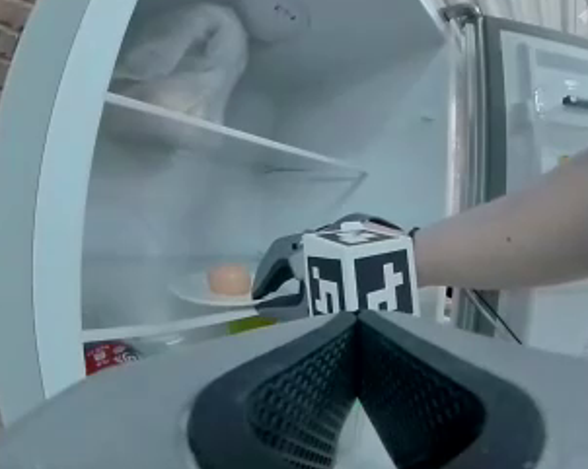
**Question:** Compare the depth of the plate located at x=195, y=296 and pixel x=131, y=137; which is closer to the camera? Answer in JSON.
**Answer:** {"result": "plate located at x=195, y=296"}

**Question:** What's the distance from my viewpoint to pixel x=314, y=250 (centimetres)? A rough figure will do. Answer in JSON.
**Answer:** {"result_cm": 23}

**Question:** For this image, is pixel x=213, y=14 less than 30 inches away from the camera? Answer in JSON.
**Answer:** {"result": true}

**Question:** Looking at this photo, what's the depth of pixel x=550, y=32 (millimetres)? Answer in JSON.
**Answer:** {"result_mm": 281}

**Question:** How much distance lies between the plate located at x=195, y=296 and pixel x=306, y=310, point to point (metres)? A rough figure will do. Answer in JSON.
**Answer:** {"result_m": 0.14}

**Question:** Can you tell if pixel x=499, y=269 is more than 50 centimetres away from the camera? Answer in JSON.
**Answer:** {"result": false}

